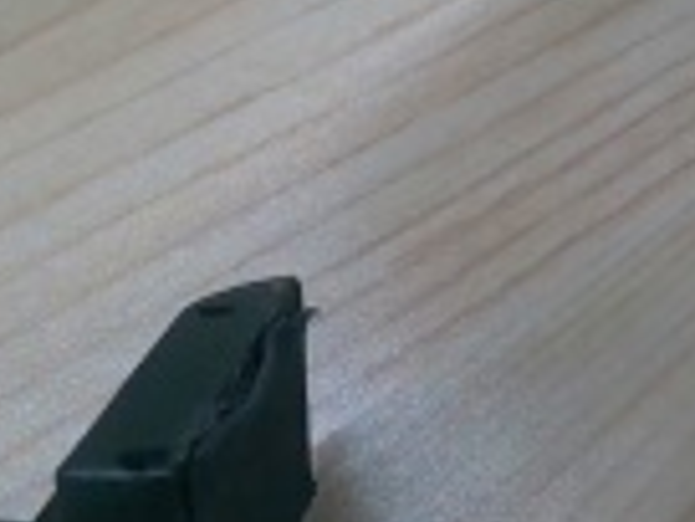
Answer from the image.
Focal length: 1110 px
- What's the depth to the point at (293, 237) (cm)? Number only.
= 12.5
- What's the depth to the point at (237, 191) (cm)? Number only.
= 12.9
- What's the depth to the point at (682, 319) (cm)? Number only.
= 11.4
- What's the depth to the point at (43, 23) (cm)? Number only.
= 14.6
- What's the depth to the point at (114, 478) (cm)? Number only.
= 6.9
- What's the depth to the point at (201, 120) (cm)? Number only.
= 13.5
